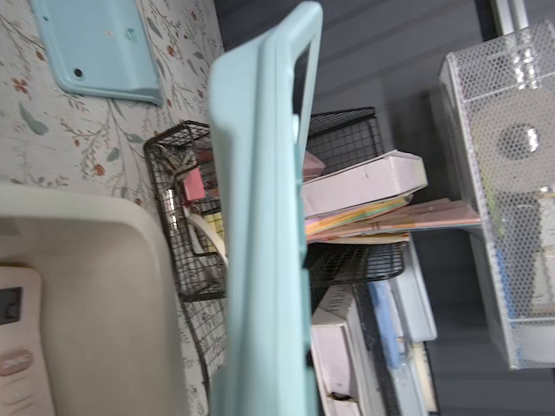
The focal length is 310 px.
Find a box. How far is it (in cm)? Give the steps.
Location: (387, 176)
Edges: (358, 164), (367, 202)
Size in the image = √((367 - 358)² + (202 - 164)²) = 39 px
Actual size ≈ 4.0 cm
Distance from the camera = focal length · actual size / size in the image = 310 · 4.0 / 39 = 31.8 cm
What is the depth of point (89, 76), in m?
0.298
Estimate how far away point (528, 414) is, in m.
0.492
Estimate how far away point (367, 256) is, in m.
0.382
